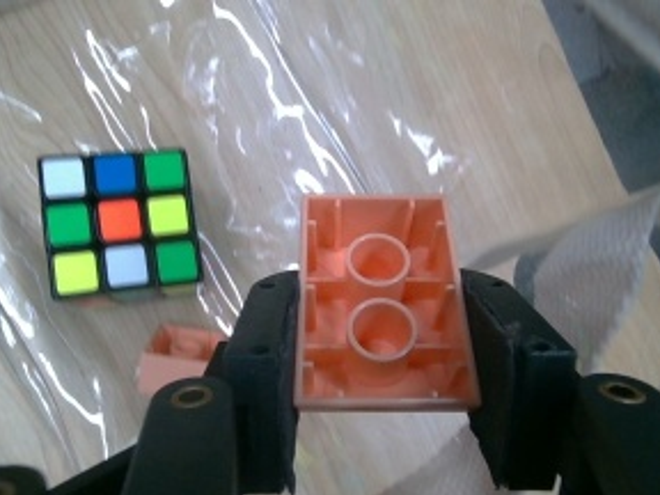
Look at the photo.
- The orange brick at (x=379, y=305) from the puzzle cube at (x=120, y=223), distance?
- 136 millimetres or so.
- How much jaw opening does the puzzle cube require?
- Roughly 54 millimetres.
